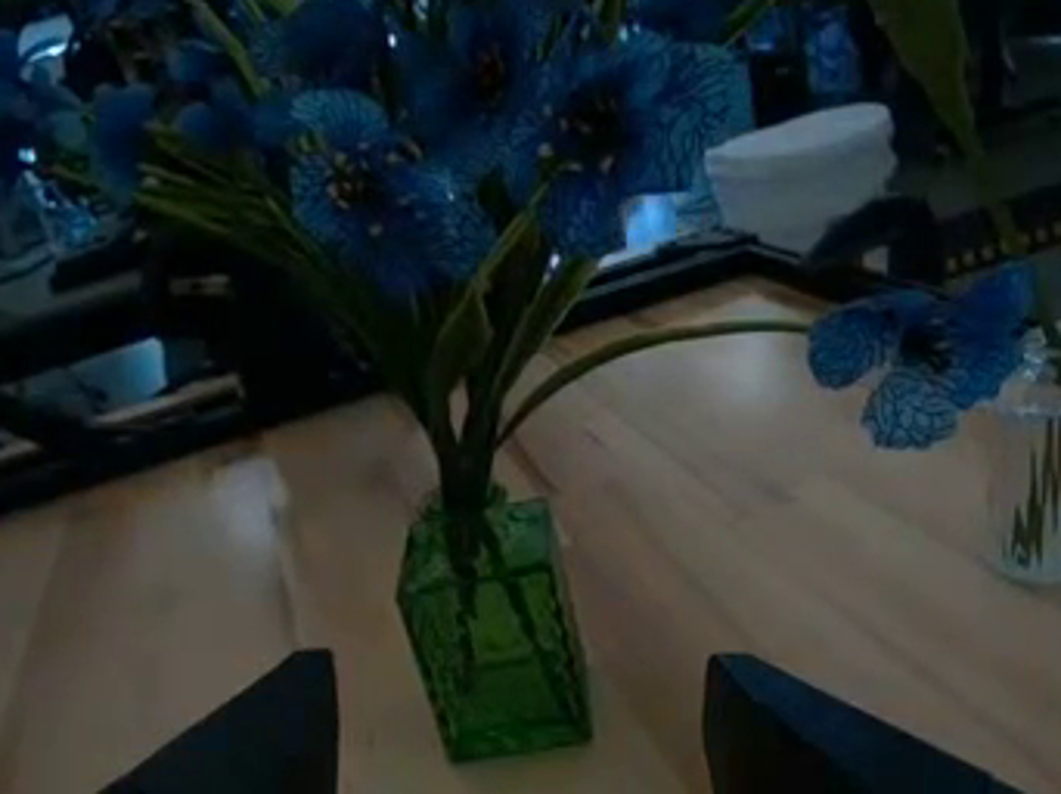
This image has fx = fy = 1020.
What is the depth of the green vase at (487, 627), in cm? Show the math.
Real span ≈ 5.3 cm
Opposite edges: (410, 644), (570, 609)
Span in the image = √((570 − 410)² + (644 − 609)²) = 164 px
Depth = focal length × real span ÷ span in the image = 1020 × 5.3 ÷ 164 = 33.0 cm
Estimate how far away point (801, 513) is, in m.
0.439
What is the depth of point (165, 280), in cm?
56.7
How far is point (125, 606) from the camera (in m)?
0.534
